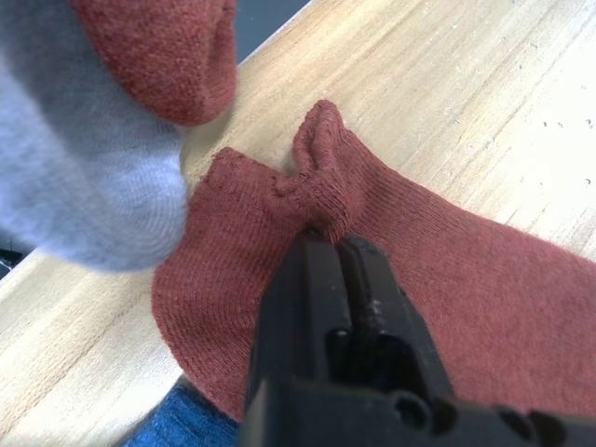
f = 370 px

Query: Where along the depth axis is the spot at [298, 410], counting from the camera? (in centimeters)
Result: 4.4
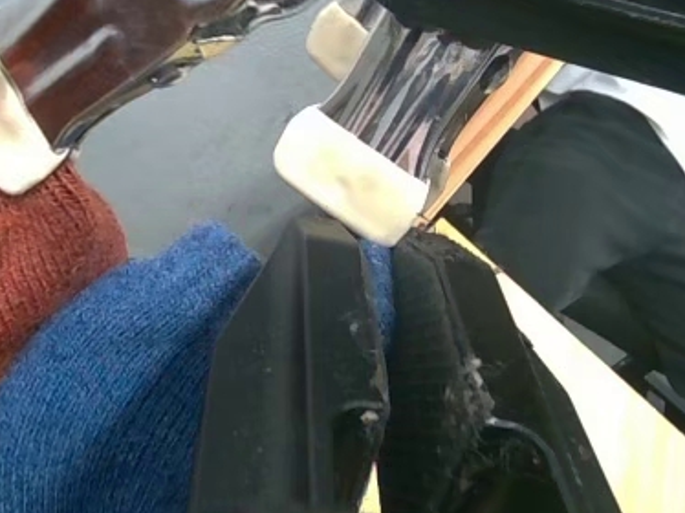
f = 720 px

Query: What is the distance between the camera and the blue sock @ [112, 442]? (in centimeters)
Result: 8.4
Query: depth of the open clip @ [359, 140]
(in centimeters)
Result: 9.1
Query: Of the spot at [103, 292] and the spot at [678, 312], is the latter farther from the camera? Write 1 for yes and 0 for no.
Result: 1
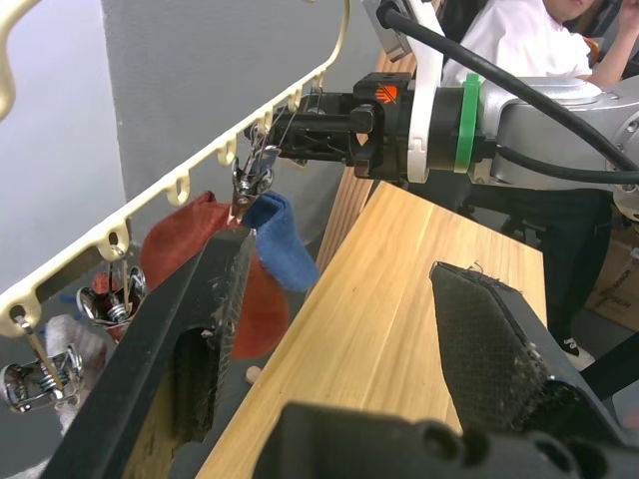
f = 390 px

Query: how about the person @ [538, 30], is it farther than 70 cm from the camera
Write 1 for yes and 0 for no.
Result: 1
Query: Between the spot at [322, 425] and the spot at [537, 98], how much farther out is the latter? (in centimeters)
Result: 13.6
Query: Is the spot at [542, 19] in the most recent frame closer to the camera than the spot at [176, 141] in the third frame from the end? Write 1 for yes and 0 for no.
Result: 0
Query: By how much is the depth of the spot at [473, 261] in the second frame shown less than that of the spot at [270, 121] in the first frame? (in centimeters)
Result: 4.9
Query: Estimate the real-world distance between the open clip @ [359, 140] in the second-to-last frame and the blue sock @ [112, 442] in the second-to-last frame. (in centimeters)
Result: 4.7
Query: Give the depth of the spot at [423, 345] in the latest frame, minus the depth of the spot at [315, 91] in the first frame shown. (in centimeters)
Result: 22.2
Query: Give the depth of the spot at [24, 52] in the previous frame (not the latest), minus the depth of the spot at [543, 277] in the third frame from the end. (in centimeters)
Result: -2.7
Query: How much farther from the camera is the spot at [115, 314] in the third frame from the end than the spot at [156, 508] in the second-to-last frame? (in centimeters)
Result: 3.1
